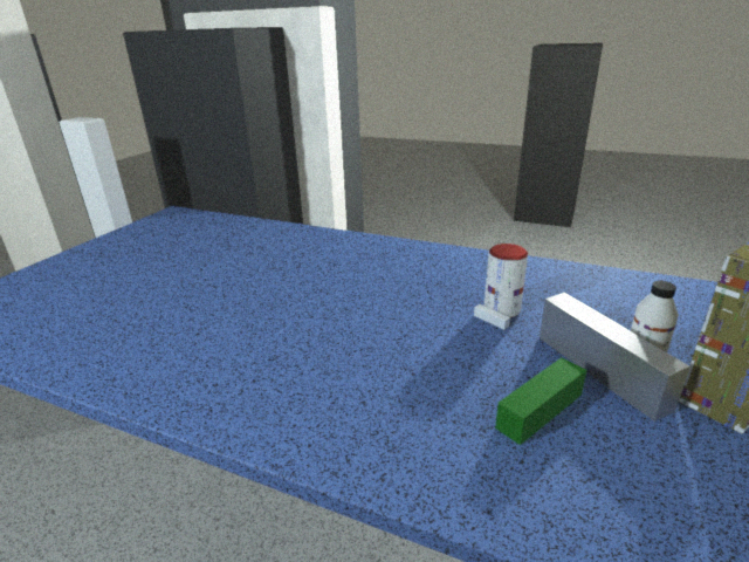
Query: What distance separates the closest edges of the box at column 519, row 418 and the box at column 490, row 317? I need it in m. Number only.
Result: 0.148
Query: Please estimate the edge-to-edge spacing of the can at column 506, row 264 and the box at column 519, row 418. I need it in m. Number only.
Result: 0.176
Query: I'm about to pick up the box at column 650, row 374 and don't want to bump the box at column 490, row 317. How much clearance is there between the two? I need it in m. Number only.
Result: 0.056
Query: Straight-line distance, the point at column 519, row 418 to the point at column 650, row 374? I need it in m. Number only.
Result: 0.189
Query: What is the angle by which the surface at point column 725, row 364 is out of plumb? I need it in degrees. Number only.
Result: 0
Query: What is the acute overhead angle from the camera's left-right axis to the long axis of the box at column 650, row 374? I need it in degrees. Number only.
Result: 65
